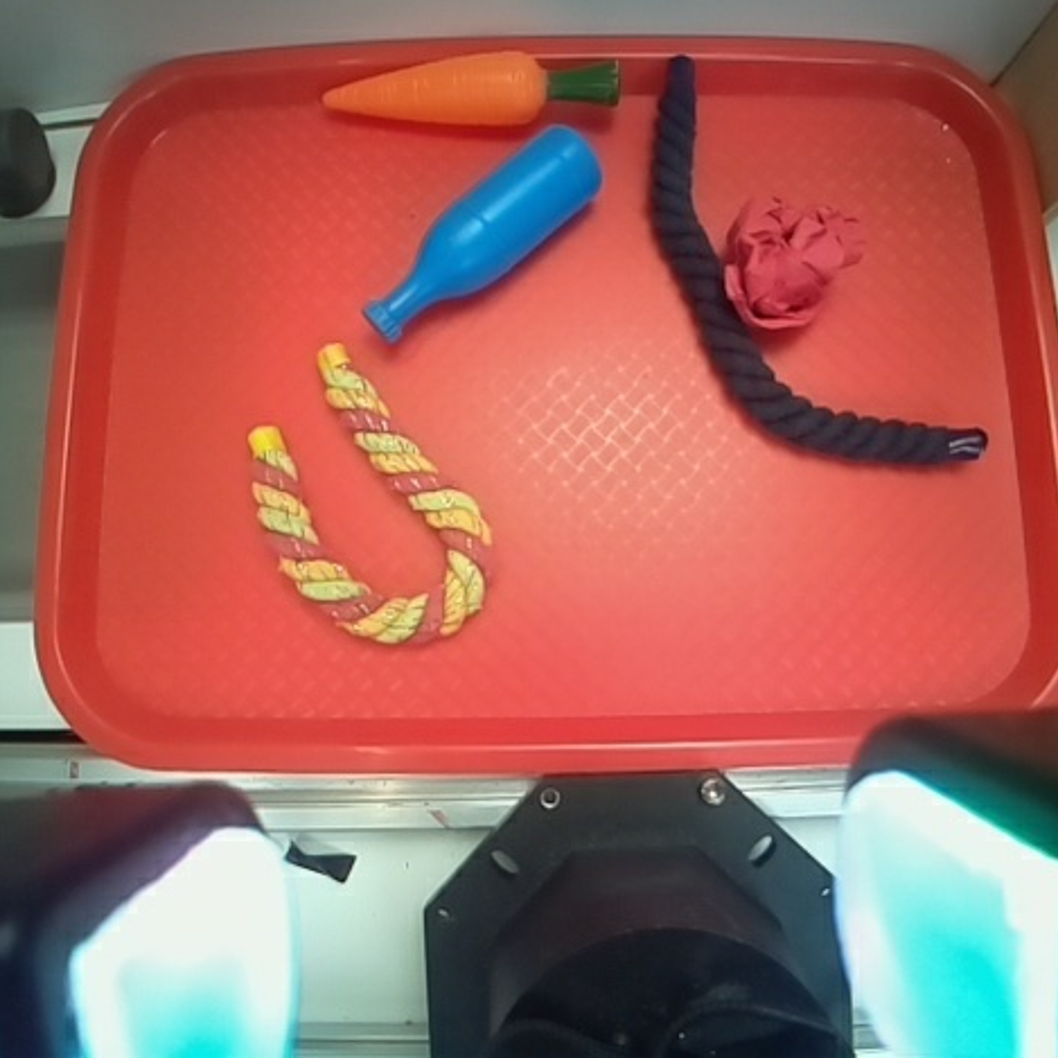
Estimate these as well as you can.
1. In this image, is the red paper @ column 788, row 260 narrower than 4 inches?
yes
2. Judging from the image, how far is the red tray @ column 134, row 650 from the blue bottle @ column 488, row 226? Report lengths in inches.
Just about 8.5 inches.
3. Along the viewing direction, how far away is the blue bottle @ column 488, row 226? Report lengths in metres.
I'd estimate 0.286 metres.
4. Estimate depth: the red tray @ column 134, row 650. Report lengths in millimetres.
Somewhere near 287 millimetres.
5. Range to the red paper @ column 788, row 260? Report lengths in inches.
I'd estimate 10.6 inches.
